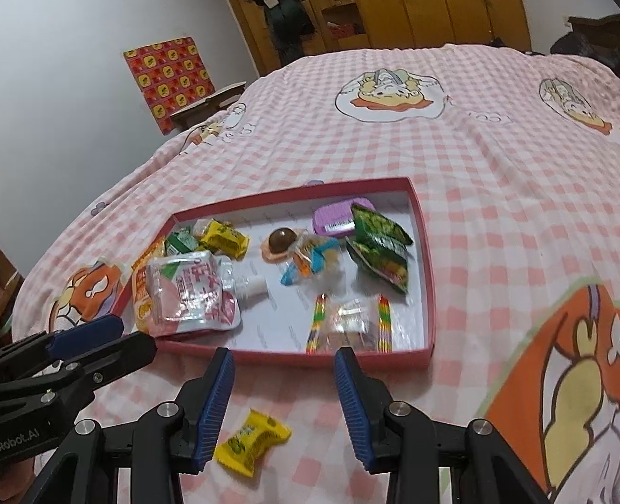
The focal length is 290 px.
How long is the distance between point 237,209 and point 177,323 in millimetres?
157

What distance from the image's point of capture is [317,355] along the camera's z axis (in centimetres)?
15.2

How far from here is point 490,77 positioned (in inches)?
21.01

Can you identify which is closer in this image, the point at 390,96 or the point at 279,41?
the point at 390,96

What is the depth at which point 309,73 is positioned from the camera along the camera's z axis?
76.2 centimetres

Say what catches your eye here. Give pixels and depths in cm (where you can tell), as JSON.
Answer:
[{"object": "yellow candy", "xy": [250, 441], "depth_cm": 13.8}, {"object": "shallow red box", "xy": [423, 266]}, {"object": "pink drink pouch", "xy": [187, 294], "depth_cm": 20.6}]

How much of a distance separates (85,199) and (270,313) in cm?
175.0

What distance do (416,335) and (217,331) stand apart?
149 mm

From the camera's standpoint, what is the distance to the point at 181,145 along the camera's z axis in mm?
735

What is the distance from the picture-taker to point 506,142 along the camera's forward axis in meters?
0.349

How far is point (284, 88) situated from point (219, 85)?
7.232ft

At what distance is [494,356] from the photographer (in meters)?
0.146

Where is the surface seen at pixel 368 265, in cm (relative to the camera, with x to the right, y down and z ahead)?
(4.0, 0.9, 19.6)

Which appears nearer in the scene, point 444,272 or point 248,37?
point 444,272

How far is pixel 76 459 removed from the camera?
39 millimetres

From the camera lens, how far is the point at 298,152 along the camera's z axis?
0.447 metres

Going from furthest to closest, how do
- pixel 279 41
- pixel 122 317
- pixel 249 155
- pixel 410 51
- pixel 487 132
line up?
pixel 279 41, pixel 410 51, pixel 249 155, pixel 487 132, pixel 122 317

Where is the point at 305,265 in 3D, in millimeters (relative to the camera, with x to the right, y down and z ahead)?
(-3, 11, 228)
